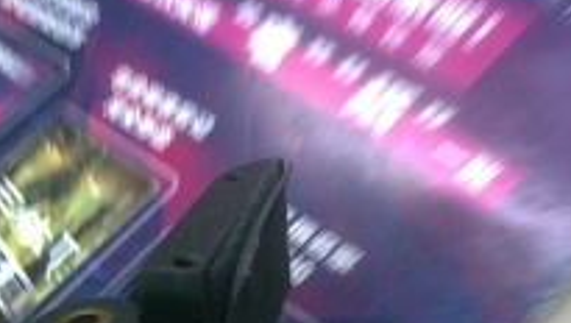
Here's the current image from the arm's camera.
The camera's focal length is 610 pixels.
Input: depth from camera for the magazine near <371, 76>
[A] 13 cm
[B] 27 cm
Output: [A]
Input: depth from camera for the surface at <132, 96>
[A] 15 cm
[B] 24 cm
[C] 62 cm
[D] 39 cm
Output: [A]
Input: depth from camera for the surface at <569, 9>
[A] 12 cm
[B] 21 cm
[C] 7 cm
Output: [A]
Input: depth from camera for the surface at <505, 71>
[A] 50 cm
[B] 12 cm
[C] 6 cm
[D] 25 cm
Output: [B]
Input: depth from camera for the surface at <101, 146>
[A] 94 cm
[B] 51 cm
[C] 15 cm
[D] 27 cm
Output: [C]
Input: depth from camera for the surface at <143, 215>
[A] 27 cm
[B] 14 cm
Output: [B]
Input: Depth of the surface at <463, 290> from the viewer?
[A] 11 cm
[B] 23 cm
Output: [A]
